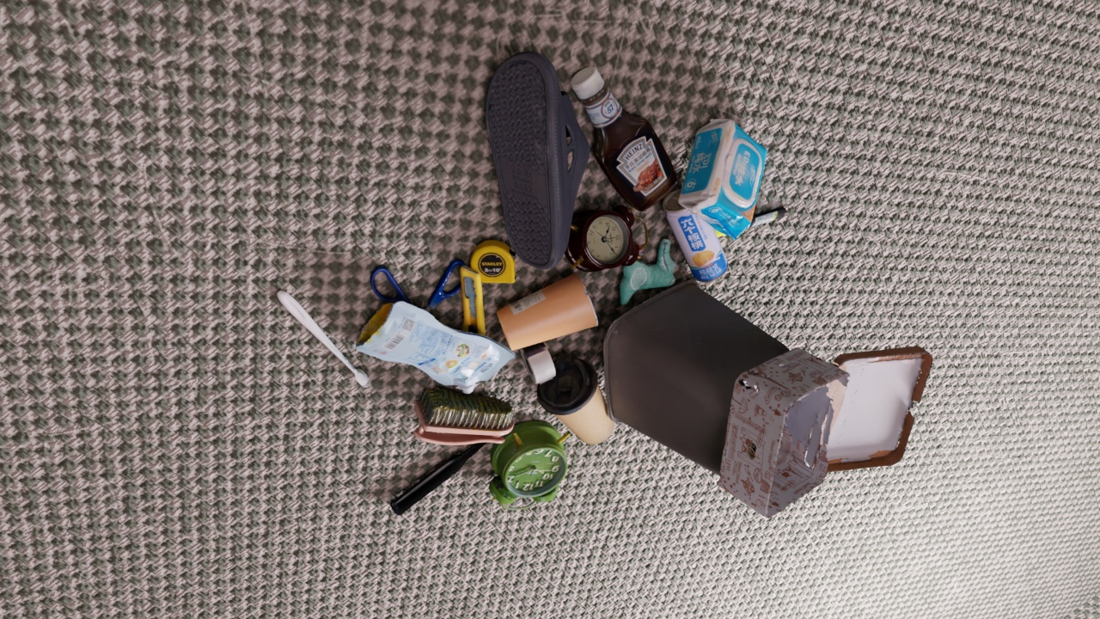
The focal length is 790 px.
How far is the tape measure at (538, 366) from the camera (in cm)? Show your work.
Opposite edges: (532, 345), (548, 381)
Actual size across the view ≈ 5.5 cm
Apparent size = √((548 - 532)² + (381 - 345)²) = 39 px
Distance = focal length · actual size / apparent size = 790 · 5.5 / 39 = 111.4 cm
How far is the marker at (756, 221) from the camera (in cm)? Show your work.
Opposite edges: (715, 235), (787, 210)
Actual size across the view ≈ 10.8 cm
Apparent size = √((787 - 715)² + (235 - 210)²) = 76 px
Distance = focal length · actual size / apparent size = 790 · 10.8 / 76 = 112.3 cm
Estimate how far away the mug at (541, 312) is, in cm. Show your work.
Opposite edges: (503, 332), (590, 297)
Actual size across the view ≈ 12.6 cm
Apparent size = √((590 - 503)² + (332 - 297)²) = 94 px
Distance = focal length · actual size / apparent size = 790 · 12.6 / 94 = 105.9 cm
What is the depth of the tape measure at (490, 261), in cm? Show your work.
Opposite edges: (469, 261), (515, 261)
Actual size across the view ≈ 5.9 cm
Apparent size = 515 - 469 = 46 px
Distance = focal length · actual size / apparent size = 790 · 5.9 / 46 = 101.3 cm
